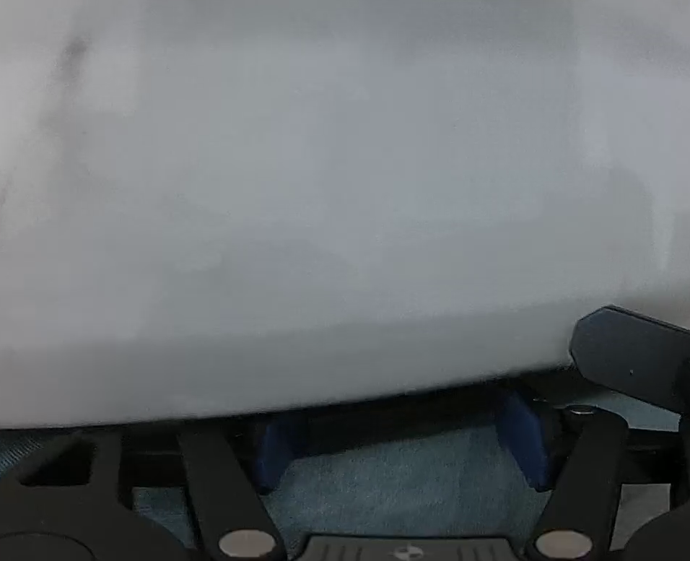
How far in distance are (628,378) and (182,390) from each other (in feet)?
0.289

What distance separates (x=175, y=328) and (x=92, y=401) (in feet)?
0.071

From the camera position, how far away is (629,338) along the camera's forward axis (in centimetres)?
10.0

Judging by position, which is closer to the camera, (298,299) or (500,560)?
(500,560)

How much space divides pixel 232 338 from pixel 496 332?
5.2 cm

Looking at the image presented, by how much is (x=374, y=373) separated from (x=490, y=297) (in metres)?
0.028

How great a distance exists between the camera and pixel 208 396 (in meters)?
0.096

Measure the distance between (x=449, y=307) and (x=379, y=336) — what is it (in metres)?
0.015

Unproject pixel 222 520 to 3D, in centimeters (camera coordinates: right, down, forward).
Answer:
(-1.7, 3.3, 6.8)

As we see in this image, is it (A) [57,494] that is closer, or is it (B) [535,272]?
(A) [57,494]

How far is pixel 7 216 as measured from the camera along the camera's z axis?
8.5cm

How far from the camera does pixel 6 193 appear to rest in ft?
0.278

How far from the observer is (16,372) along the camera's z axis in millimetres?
85

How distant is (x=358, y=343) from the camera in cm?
10.0

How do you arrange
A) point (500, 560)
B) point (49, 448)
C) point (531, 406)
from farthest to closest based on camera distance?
point (531, 406) → point (49, 448) → point (500, 560)

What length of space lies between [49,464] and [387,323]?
6.7cm

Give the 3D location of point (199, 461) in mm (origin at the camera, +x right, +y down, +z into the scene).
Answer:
(-25, 30, 84)

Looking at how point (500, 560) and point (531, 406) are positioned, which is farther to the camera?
point (531, 406)

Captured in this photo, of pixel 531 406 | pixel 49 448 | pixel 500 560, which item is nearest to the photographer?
pixel 500 560

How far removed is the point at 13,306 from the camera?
0.084m

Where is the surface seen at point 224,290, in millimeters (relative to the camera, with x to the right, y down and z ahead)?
(-21, 2, 93)

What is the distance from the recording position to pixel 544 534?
6.1 centimetres

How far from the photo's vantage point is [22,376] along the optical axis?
3.37 inches
